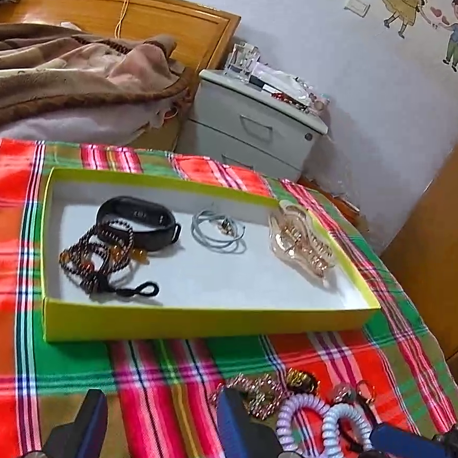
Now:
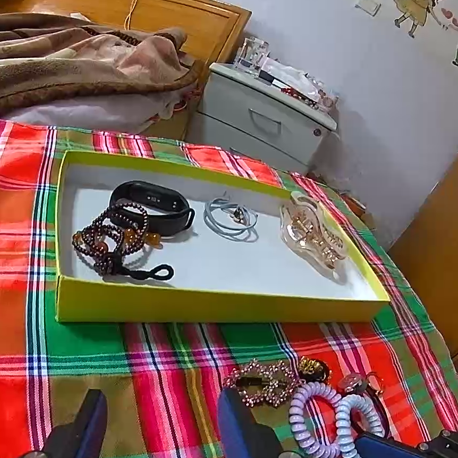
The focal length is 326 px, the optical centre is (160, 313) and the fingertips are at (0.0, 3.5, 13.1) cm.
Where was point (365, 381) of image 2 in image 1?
[355, 390]
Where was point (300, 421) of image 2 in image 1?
[288, 434]
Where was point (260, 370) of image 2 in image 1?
[246, 384]
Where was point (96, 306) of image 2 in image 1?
[83, 325]
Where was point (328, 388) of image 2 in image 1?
[316, 399]
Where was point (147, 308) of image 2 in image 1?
[133, 326]
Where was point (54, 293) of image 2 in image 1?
[42, 313]
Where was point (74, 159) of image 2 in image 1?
[60, 176]
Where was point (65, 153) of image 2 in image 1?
[52, 169]
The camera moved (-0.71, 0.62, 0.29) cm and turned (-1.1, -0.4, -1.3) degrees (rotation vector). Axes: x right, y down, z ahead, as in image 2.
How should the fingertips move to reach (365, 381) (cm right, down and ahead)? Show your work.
Match in image 1: (355, 390)
Lens distortion: too large to triangulate
Depth by eye ~ 20.1 cm
Right of the camera ~ 15.1 cm
Down from the camera ~ 5.0 cm
From the fingertips = (right, down, depth) - fingertips = (15.1, 5.0, 20.1) - (0.0, 3.5, 13.1) = (15.1, 1.5, 7.0) cm
Between the fingers? no
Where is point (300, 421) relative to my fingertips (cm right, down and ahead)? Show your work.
Match in image 1: (288, 434)
Lens distortion: too large to triangulate
Depth by eye ~ 17.0 cm
Right of the camera ~ 8.2 cm
Down from the camera ~ 6.3 cm
From the fingertips = (right, down, depth) - fingertips = (8.2, 6.3, 17.0) - (0.0, 3.5, 13.1) = (8.2, 2.8, 3.9) cm
Between the fingers? no
